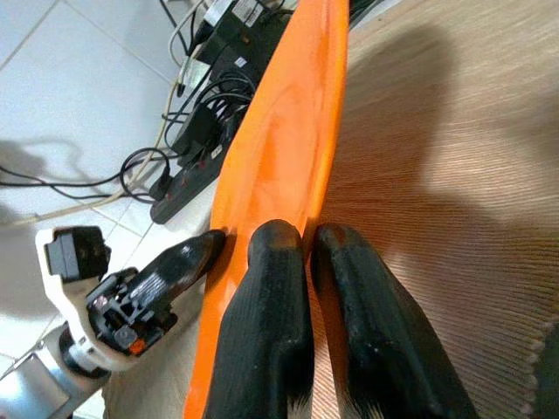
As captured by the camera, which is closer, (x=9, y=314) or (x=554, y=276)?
(x=554, y=276)

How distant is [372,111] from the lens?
8.84 inches

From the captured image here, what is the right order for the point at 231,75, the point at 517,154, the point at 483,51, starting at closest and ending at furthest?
the point at 517,154
the point at 483,51
the point at 231,75

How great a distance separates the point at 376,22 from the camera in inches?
12.29

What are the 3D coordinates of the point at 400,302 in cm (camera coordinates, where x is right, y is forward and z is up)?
(2.2, 6.5, -1.8)

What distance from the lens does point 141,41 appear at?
65.8 centimetres

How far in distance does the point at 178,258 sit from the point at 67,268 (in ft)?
0.298

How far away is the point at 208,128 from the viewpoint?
467 mm

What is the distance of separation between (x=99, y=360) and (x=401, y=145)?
0.244 metres

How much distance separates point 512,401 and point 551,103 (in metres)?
0.098

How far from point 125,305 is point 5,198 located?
506mm

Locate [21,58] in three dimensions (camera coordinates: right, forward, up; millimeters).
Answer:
(-433, 590, 246)

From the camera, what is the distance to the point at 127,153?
2.183 feet

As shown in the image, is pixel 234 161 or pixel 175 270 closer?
pixel 175 270

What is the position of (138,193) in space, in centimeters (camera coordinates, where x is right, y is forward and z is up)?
(-27.0, 67.5, 2.3)

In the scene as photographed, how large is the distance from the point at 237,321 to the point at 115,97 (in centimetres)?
69.4

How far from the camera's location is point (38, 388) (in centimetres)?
25.1

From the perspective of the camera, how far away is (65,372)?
25.4cm

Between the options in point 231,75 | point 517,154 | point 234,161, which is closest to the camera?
point 517,154

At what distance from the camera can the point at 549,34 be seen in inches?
5.52

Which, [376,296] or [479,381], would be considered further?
[479,381]

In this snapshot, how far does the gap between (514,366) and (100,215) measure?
0.691m

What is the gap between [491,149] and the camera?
13.2 cm
